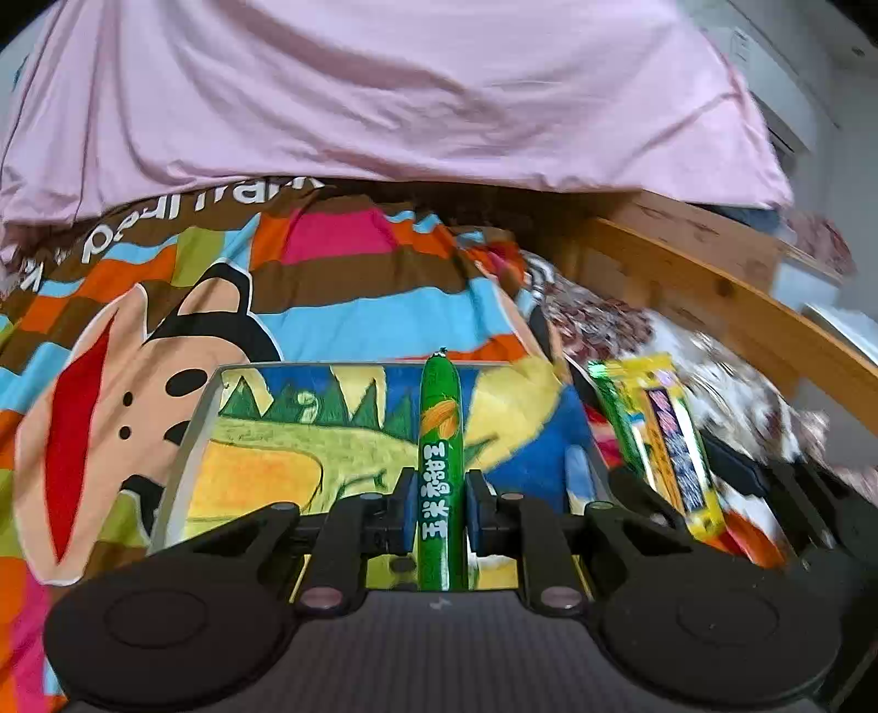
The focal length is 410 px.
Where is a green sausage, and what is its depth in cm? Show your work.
Pixel: (440, 439)
Endpoints: (418, 471), (465, 469)
Apparent size = sqrt((465 - 418)^2 + (471 - 469)^2) = 47 px
Actual size ≈ 1.5 cm
Distance = focal length * actual size / apparent size = 410 * 1.5 / 47 = 13.1 cm
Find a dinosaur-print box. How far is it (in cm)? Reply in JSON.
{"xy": [264, 461], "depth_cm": 33.1}
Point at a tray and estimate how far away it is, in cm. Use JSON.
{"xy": [192, 436], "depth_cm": 31.0}
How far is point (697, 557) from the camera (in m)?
0.062
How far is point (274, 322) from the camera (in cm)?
42.4
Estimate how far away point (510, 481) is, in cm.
34.2
